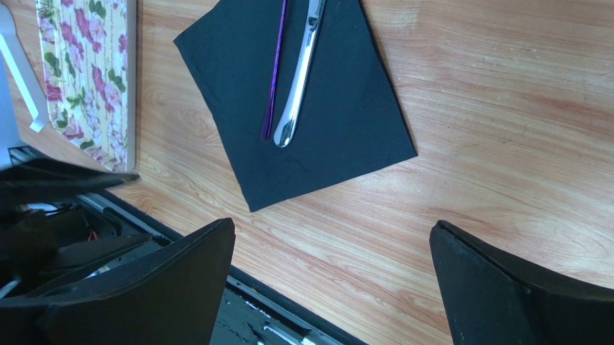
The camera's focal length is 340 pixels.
### Find: distance between gripper tips and the dark napkin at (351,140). Use millimetres.
~150mm.

### Please estimate how far the silver utensil at (283,134) lies ahead of the gripper tips along its pointing axis. Use millimetres.
~162mm.

### Work out how far left or right the silver utensil at (283,134) is from the claw. Use millimetres.
Left: 45mm.

